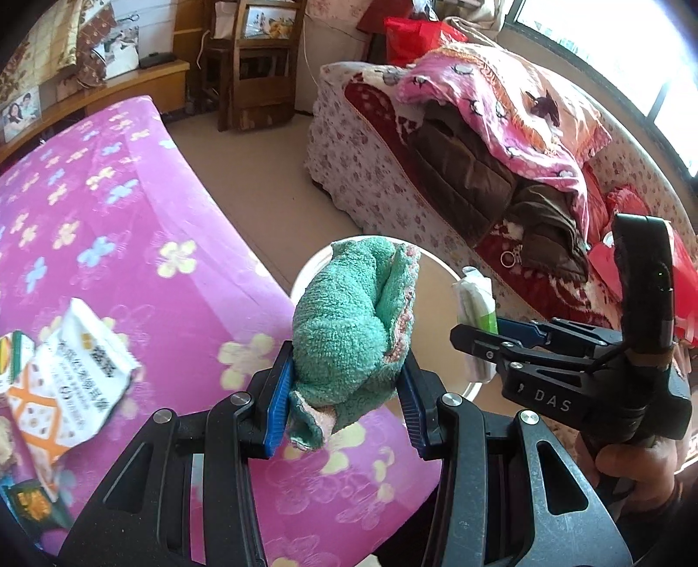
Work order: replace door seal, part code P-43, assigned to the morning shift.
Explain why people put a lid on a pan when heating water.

A lid traps heat and steam, so the water boils sooner.

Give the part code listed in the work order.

The part code is P-43.

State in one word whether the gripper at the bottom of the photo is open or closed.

Closed

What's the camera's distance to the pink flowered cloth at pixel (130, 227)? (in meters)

0.192 meters or so.

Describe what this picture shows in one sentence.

A black gripper holds a folded green towel beside a table with a purple flowered cover, while a second gripper holds a small white and green item near a cluttered sofa.

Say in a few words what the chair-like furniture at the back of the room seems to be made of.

Brown wood

